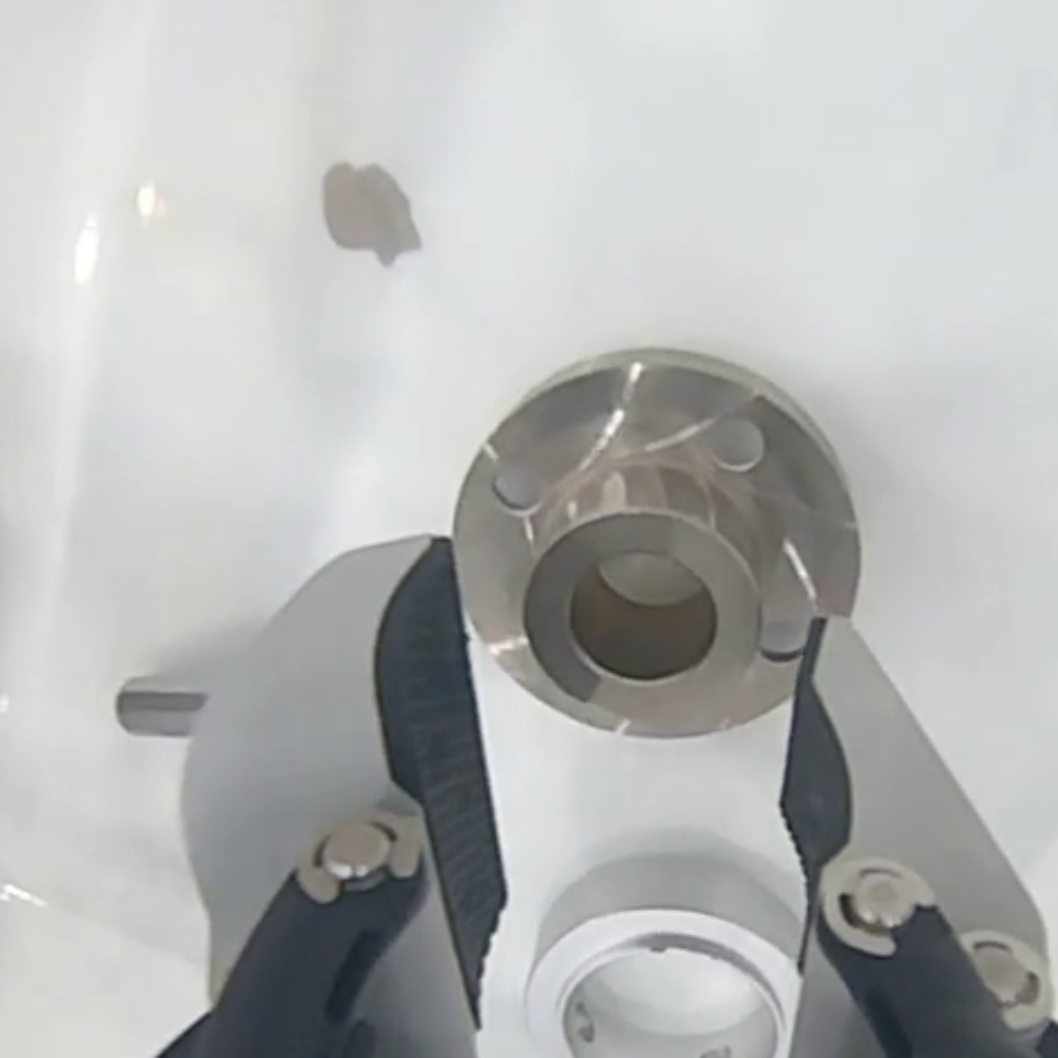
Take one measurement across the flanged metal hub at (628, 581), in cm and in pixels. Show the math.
Real span ~ 5.2 cm
Edges: (545, 703), (766, 383)
Span in pixels = sqrt((766 - 545)**2 + (703 - 383)**2) = 389 px
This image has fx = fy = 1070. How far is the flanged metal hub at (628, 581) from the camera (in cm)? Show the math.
Depth = focal length * real span / span in pixels = 1070 * 5.2 / 389 = 14.3 cm
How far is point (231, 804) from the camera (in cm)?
10.4
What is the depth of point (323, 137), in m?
0.137
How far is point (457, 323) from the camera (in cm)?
14.5
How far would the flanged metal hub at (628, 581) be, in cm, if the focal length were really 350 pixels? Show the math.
Depth = focal length * real span / span in pixels = 350 * 5.2 / 389 = 4.7 cm
